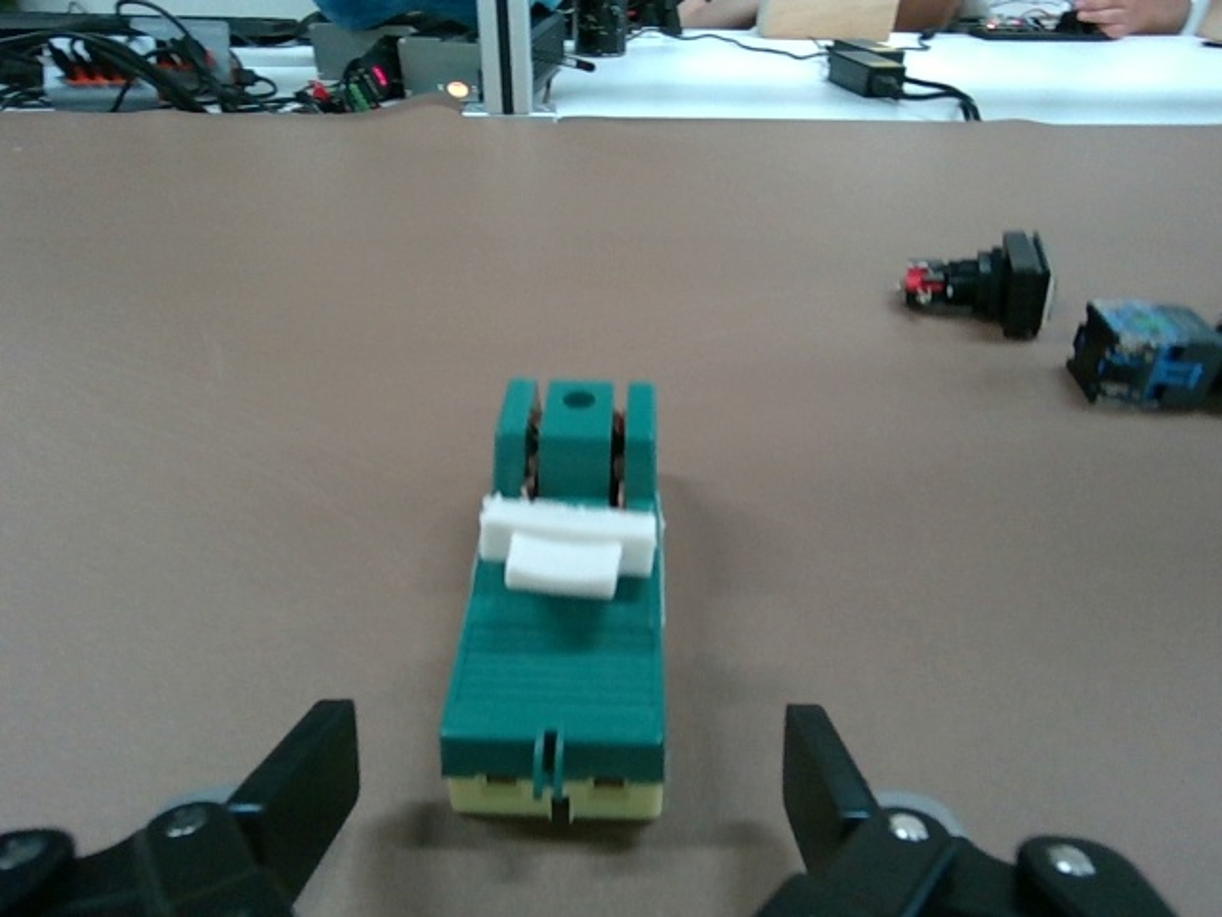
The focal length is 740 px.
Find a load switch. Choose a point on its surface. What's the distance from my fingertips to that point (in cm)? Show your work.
Where the fingertips would meet: pixel (570, 746), depth ≈ 16.4 cm
Load switch: pixel (564, 629), depth ≈ 15.5 cm
Forward = object depth - fingertip depth = 15.5 - 16.4 = -0.9 cm
Right of the fingertips ≈ -0.1 cm
Down from the fingertips ≈ -2.8 cm
Straight-line distance = √(forward² + right² + down²) = √((-0.9)² + (-0.1)² + (-2.8)²) = 2.9 cm
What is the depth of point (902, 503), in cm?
23.8
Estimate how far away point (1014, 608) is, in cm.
20.3
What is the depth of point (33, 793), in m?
0.155
